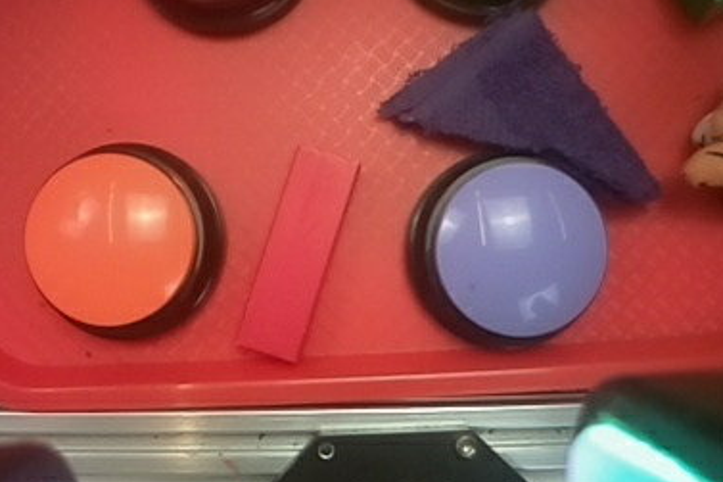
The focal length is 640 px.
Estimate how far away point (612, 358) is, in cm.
28.3
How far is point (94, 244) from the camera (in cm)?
26.0
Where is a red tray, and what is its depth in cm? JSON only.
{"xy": [50, 62], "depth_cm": 29.2}
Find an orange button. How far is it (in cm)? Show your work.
Location: (110, 237)
Edges: (48, 300), (172, 176)
Apparent size = sqrt((172 - 48)**2 + (300 - 176)**2) = 175 px
True size ~ 7.3 cm
Depth = focal length * true size / apparent size = 640 * 7.3 / 175 = 26.7 cm
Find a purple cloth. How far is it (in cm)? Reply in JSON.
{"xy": [507, 91], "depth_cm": 27.7}
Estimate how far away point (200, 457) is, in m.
0.286
